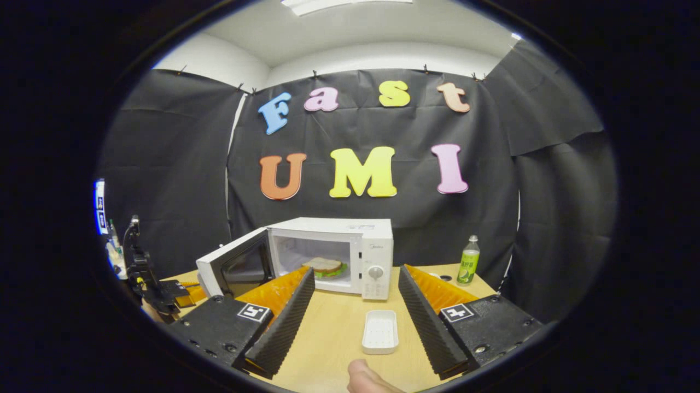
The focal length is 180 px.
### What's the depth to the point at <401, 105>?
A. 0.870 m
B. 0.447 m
A. 0.870 m

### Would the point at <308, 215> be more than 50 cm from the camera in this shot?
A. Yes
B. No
A. Yes

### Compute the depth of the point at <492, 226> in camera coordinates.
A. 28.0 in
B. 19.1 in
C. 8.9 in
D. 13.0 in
A. 28.0 in

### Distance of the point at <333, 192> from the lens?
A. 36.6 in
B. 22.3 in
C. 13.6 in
A. 36.6 in

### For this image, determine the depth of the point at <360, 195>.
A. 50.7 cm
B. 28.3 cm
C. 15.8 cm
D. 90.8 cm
D. 90.8 cm

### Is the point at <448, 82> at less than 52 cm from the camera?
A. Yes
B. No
B. No

